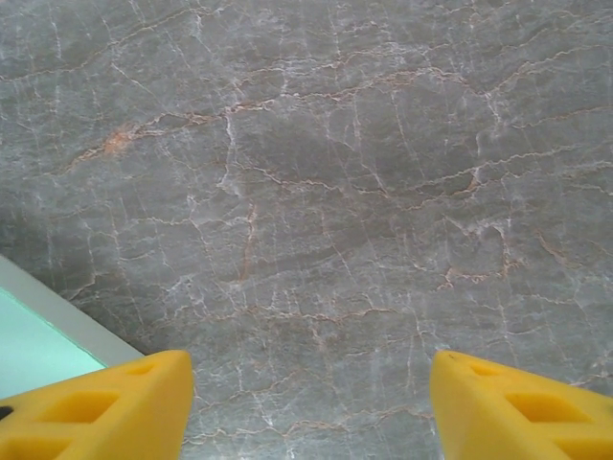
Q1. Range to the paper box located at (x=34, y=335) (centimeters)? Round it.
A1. Roughly 19 cm from the viewpoint.

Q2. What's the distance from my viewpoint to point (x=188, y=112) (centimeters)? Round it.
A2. It's about 21 cm away.

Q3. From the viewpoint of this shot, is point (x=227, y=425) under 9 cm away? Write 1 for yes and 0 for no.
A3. 0

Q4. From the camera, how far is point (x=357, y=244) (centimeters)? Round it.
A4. Approximately 20 cm.

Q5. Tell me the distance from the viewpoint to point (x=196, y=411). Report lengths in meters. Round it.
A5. I'd estimate 0.19 m.

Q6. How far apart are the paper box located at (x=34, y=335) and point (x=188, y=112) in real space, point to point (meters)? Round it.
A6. About 0.14 m.

